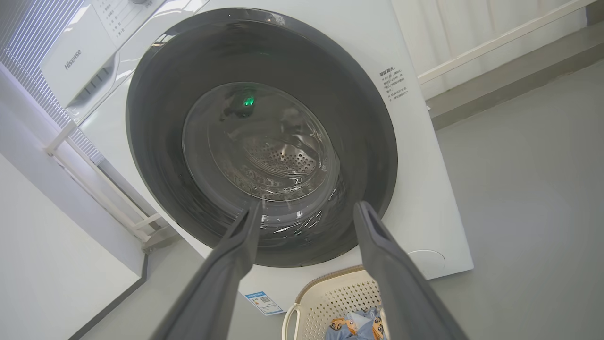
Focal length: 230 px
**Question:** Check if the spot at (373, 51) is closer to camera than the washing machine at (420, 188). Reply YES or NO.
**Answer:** YES

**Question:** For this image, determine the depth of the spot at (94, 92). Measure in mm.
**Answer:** 400 millimeters

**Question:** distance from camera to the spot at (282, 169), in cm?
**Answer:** 47.1 centimeters

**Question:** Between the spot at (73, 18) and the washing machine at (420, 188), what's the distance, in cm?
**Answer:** 63.8 centimeters

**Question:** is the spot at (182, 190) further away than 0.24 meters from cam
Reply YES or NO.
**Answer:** YES

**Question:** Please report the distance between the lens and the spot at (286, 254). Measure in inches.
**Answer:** 18.8 inches

